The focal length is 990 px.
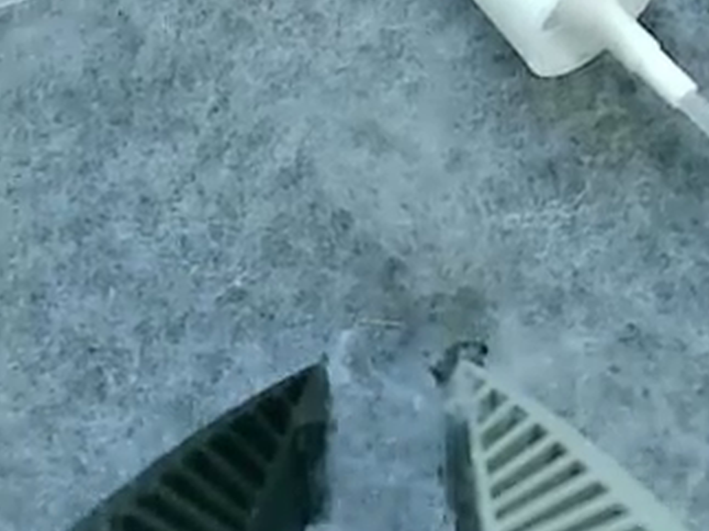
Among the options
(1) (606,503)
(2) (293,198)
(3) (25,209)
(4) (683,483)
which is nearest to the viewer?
(1) (606,503)

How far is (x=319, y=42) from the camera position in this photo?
0.512 ft

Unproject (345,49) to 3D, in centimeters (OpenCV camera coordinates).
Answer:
(-0.1, -3.4, 15.4)

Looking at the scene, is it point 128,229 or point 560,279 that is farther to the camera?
point 128,229

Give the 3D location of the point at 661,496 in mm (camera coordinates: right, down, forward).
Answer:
(40, 30, 130)

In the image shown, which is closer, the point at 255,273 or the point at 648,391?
the point at 648,391

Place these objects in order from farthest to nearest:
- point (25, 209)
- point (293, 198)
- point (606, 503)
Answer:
point (25, 209), point (293, 198), point (606, 503)

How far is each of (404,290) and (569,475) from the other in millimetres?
45

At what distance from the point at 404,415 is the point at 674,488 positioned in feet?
0.125

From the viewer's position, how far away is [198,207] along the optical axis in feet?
0.531

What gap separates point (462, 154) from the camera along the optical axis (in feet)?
0.477

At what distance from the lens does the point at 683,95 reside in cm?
12.6

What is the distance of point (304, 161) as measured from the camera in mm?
155

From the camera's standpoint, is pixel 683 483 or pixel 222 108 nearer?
pixel 683 483

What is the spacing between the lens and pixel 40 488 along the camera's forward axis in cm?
16.8

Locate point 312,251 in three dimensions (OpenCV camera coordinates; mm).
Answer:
(-6, -2, 153)

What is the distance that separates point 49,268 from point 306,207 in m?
0.050

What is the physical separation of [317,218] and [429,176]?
1.9 centimetres

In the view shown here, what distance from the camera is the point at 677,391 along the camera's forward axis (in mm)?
131

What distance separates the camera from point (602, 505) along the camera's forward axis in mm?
104

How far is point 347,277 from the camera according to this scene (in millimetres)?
150

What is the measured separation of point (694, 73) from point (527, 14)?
25 millimetres

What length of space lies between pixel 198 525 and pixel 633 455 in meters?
0.061
